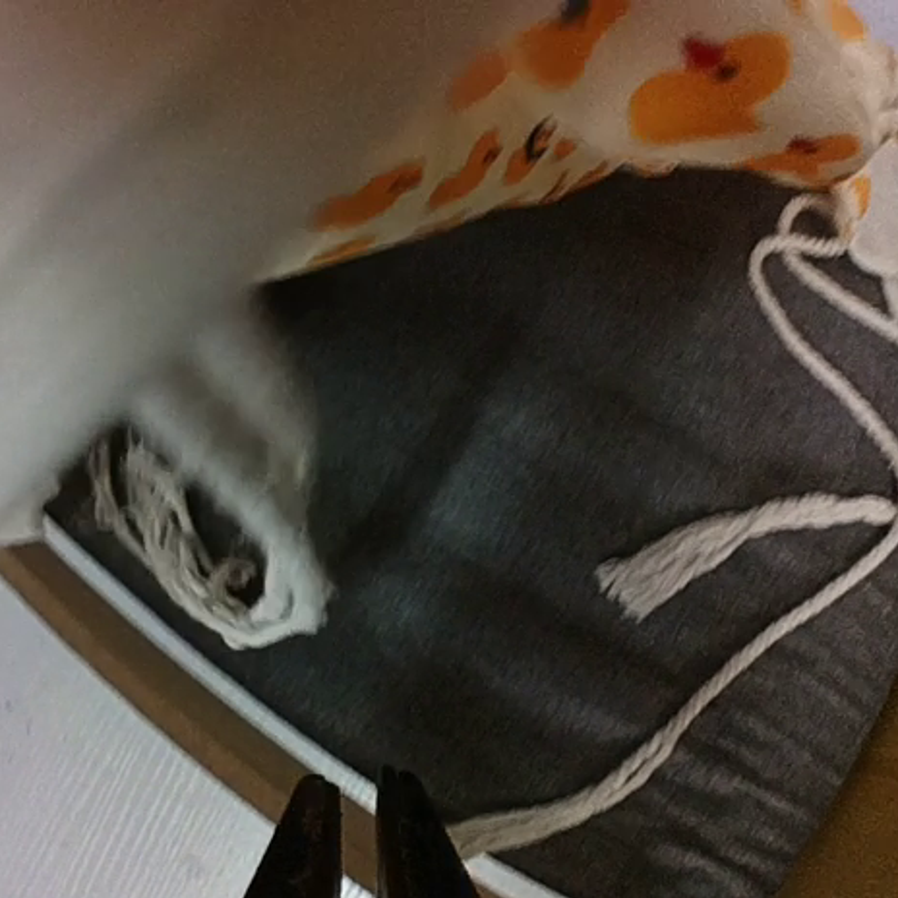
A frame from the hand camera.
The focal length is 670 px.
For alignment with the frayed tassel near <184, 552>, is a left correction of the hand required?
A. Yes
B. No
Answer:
A. Yes
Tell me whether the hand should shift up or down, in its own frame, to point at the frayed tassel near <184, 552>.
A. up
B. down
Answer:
B. down
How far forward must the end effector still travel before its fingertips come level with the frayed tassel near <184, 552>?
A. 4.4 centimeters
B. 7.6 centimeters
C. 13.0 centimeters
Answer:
C. 13.0 centimeters
